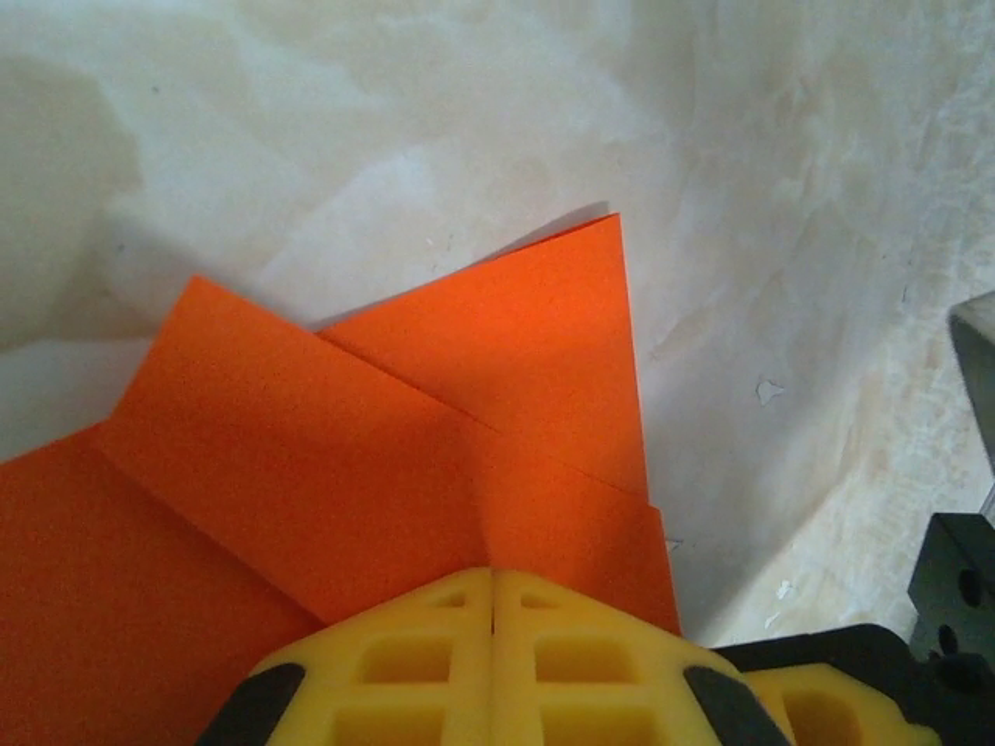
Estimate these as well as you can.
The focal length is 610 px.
1. If this photo were mirrored left to right, would the white fleck at pixel (768, 389) end up on the right half?
no
2. If I rotate the picture 90 degrees clockwise, is the gripper above or below the white fleck at pixel (768, 389)?
above
3. Should a rope on the paper at pixel (282, 477) be pulled leftwards to centre it in the frame?
no
